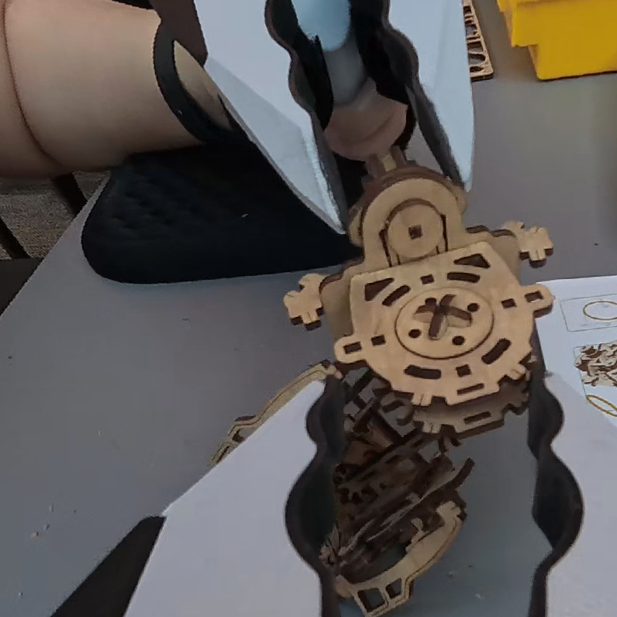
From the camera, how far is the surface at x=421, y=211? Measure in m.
The distance from the camera to the surface at x=421, y=211 is 0.161 m.
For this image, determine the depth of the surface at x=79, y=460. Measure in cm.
The estimated depth of the surface at x=79, y=460 from the camera is 29.1 cm.
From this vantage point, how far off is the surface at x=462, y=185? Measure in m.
The camera is separated from the surface at x=462, y=185 by 0.167 m.
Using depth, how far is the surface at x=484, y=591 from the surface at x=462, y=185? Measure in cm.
Taking depth into account, the surface at x=484, y=591 and the surface at x=462, y=185 are 13.2 cm apart.
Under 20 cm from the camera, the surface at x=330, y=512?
Yes
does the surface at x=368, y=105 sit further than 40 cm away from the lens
No
